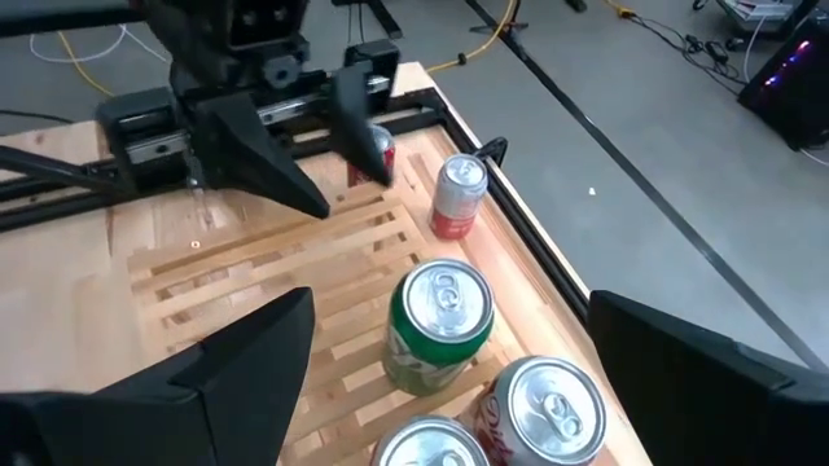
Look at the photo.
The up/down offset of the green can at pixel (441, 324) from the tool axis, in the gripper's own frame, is 0.079 metres down.
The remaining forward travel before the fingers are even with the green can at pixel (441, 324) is 0.112 metres.
